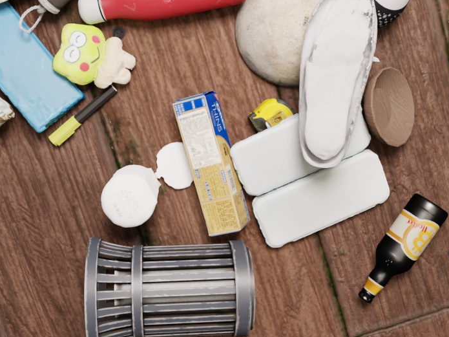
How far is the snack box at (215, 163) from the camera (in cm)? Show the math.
Edges: (193, 95), (230, 233)
True span ≈ 21.1 cm
Span in pixels = √((230 - 193)² + (233 - 95)²) = 143 px
Focal length ≈ 590 px
Depth = focal length · true span / span in pixels = 590 · 21.1 / 143 = 87.1 cm
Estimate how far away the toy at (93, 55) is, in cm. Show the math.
Edges: (52, 60), (135, 60)
True span ≈ 12.1 cm
Span in pixels = 135 - 52 = 83 px
Depth = focal length · true span / span in pixels = 590 · 12.1 / 83 = 86.0 cm
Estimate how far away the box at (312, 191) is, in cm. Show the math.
Edges: (243, 187), (369, 135)
True span ≈ 20.5 cm
Span in pixels = √((369 - 243)² + (187 - 135)²) = 136 px
Depth = focal length · true span / span in pixels = 590 · 20.5 / 136 = 88.9 cm
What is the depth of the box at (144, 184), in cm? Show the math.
Edges: (105, 215), (185, 152)
True span ≈ 14.9 cm
Span in pixels = √((185 - 105)² + (215 - 152)²) = 102 px
Depth = focal length · true span / span in pixels = 590 · 14.9 / 102 = 86.2 cm
